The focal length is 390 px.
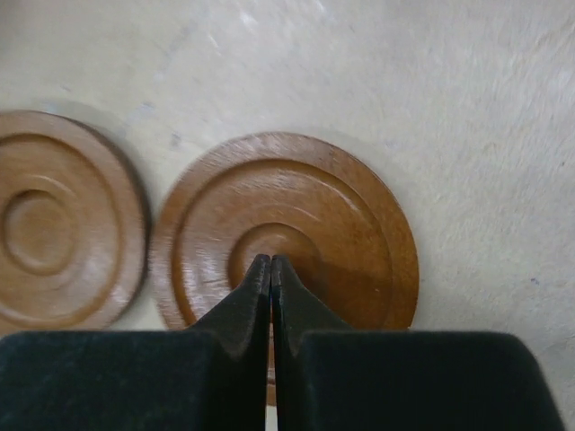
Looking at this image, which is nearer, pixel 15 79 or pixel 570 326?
pixel 570 326

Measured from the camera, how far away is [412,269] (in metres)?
0.14

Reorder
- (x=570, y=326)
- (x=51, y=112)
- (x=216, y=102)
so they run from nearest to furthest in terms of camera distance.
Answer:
(x=570, y=326) → (x=216, y=102) → (x=51, y=112)

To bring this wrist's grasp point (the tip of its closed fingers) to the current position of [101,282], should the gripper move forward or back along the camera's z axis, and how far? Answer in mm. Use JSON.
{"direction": "forward", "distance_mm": 23}

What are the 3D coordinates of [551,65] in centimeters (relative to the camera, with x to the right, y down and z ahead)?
(9.0, -5.1, 13.5)

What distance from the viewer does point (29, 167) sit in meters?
0.17

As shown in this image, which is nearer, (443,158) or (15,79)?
(443,158)

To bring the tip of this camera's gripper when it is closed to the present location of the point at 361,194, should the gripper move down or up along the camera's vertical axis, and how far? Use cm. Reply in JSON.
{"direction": "up", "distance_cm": 2.6}

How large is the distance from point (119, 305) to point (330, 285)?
0.10 metres

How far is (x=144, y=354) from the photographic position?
3.3 cm

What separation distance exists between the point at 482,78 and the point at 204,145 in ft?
0.36

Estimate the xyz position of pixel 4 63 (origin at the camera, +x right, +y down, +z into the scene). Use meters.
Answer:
(-0.144, -0.077, 0.193)

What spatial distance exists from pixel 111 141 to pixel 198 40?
2.39 inches

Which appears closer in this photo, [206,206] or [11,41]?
[206,206]

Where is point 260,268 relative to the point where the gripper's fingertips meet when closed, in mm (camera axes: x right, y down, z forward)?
(-2, -1, -24)

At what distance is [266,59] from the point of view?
15.9cm

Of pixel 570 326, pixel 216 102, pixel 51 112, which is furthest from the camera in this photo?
pixel 51 112

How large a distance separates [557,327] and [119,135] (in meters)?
0.19

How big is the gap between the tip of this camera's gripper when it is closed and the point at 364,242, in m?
0.04

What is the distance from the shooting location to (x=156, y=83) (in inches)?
6.78

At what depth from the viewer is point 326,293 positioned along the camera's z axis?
0.506 ft

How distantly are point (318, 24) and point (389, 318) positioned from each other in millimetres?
117

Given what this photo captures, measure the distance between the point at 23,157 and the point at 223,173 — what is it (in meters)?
0.09

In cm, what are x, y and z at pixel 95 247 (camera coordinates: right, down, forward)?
(-8.6, 1.4, 17.2)

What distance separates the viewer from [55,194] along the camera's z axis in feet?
0.57

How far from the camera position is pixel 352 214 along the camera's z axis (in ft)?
0.49

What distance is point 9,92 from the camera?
19.3 cm
